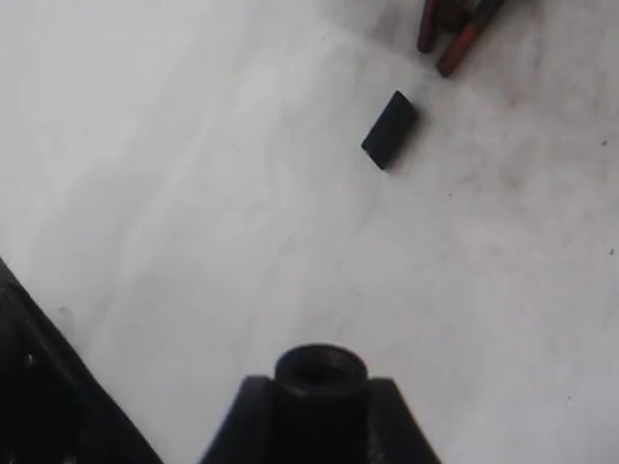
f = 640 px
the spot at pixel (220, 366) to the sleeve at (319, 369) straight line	29 centimeters.
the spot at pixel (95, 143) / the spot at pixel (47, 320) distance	13 centimeters.
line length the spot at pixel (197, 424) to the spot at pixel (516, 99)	26 centimeters.
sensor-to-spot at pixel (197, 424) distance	40 centimeters.
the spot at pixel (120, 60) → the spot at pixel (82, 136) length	6 centimeters.
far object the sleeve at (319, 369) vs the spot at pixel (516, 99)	The spot at pixel (516, 99).
